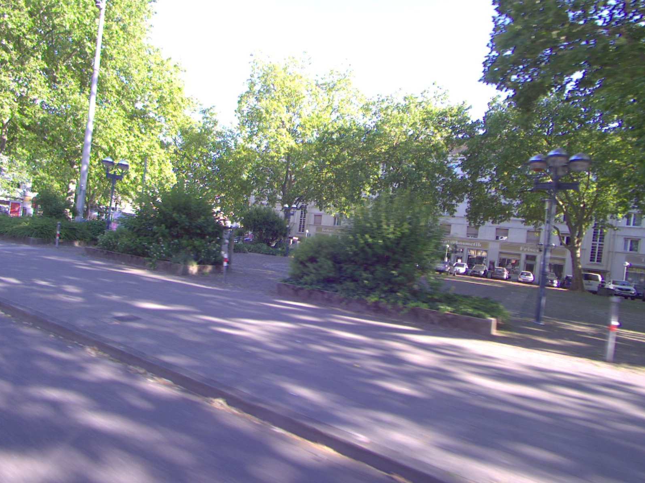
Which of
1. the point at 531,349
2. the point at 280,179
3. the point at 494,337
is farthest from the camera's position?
the point at 280,179

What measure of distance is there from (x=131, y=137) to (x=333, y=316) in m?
33.2

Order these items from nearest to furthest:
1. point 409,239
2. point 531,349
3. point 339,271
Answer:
point 531,349 → point 409,239 → point 339,271

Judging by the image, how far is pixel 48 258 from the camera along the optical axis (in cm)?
1185

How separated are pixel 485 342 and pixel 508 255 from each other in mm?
53433

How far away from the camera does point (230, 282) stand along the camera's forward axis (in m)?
11.1

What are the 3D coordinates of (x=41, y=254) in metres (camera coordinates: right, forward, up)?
(-9.26, 12.79, -0.40)

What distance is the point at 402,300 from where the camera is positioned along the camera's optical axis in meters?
8.12

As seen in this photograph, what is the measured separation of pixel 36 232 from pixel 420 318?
15.1m

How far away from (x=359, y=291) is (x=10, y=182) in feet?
290

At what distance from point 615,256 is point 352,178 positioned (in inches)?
1393

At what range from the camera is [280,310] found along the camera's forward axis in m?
7.72

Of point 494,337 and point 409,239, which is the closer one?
point 494,337

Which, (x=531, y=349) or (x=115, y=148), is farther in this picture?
(x=115, y=148)

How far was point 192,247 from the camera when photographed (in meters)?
12.0

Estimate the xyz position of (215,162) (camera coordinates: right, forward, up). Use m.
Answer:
(-14.62, 54.30, 10.41)

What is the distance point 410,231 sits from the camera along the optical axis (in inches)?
349

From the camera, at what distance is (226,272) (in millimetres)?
12576

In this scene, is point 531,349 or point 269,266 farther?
point 269,266

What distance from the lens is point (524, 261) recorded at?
54.2 m

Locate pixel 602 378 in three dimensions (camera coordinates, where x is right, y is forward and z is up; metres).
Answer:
(3.89, 5.61, -1.83)

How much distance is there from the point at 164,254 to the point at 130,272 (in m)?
1.08

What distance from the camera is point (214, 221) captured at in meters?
12.9
